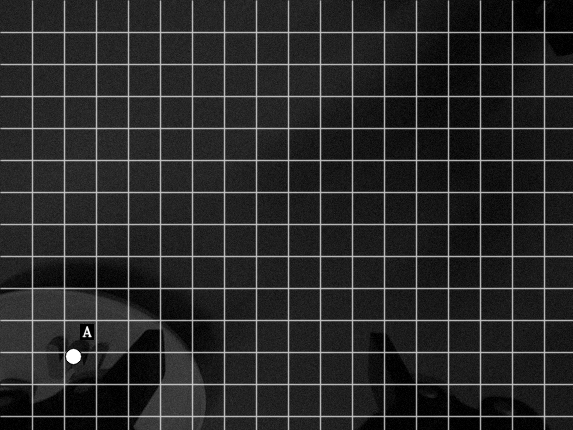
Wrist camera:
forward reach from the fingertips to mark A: 9.0 cm
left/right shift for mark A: 15.2 cm to the left
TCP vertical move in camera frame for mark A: down
